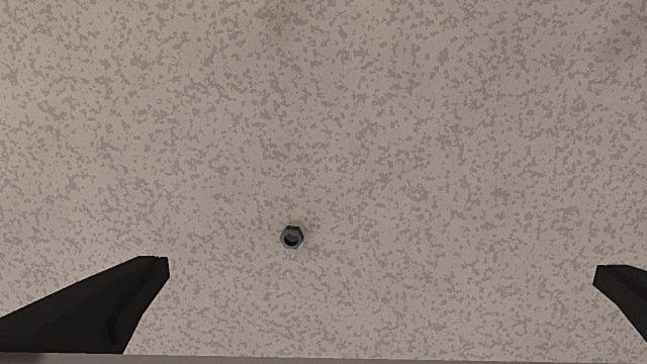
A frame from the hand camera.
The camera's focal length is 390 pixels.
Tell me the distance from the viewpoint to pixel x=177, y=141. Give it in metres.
Pixel x=177, y=141 is at a depth of 0.177 meters.
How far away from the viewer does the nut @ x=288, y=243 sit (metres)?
The depth of the nut @ x=288, y=243 is 0.184 meters.
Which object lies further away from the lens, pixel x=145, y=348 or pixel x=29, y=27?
In terms of distance to the camera, between pixel x=145, y=348 and pixel x=29, y=27 the larger belongs to pixel x=145, y=348.
